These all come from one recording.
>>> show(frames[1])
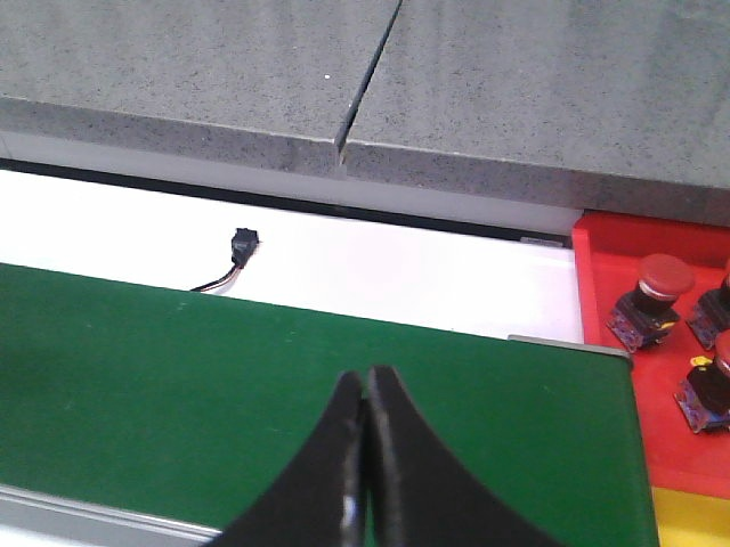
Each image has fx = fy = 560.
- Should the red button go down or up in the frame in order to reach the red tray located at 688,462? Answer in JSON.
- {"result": "down"}
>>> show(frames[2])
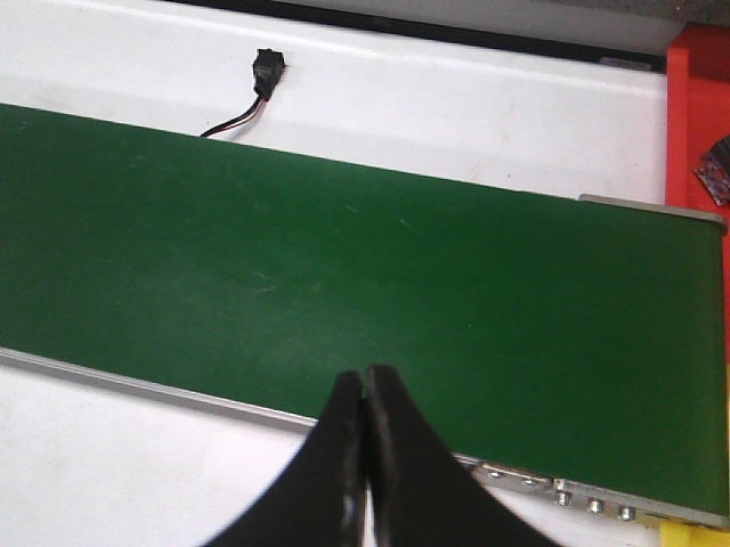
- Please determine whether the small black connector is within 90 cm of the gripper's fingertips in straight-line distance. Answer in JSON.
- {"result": true}
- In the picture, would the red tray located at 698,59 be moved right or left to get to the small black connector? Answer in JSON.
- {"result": "left"}
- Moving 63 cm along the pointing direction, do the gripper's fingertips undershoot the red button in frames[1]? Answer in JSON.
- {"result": false}
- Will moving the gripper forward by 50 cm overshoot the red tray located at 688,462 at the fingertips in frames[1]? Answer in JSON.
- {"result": true}
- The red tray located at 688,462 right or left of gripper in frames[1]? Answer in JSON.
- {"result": "right"}
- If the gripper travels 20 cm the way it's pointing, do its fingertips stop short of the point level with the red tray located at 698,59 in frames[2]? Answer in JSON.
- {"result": true}
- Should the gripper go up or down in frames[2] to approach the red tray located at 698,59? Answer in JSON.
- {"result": "up"}
